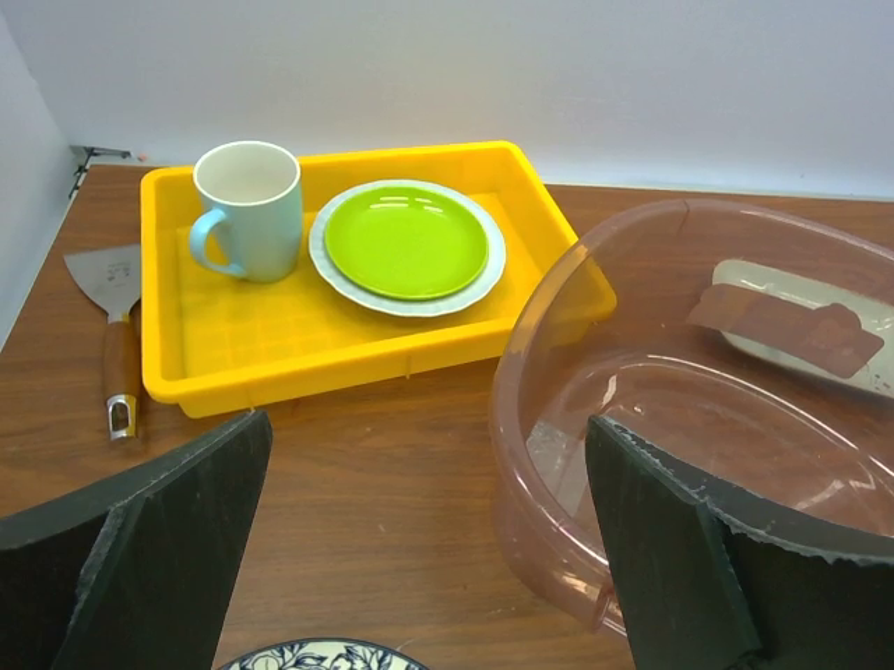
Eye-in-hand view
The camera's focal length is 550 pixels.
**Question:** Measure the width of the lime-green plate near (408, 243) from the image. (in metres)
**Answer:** 0.149m or so.

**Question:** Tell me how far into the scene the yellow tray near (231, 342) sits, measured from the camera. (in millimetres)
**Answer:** 457mm or so.

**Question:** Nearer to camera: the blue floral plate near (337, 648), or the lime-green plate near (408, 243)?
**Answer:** The nearer one is the blue floral plate.

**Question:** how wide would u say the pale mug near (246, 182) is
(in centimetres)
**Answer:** Approximately 7.9cm.

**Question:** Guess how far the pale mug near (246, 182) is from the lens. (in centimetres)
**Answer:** The depth is 46.0cm.

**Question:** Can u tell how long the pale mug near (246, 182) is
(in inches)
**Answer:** 4.6in end to end.

